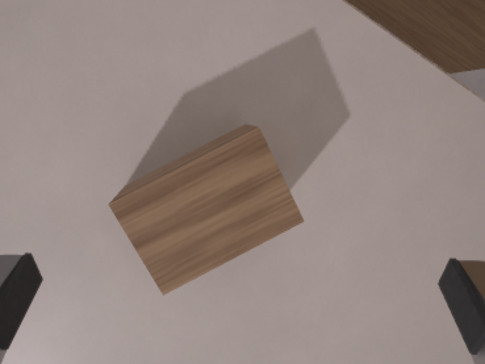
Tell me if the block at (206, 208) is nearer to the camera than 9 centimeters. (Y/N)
N
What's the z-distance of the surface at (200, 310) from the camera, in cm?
Approximately 28.8 centimeters.
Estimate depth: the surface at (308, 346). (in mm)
The surface at (308, 346) sits about 303 millimeters away.
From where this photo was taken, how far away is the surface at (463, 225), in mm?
About 302 millimeters from the camera.
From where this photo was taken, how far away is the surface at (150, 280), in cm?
About 28.0 centimeters.
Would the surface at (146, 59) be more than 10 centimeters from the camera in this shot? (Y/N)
Y
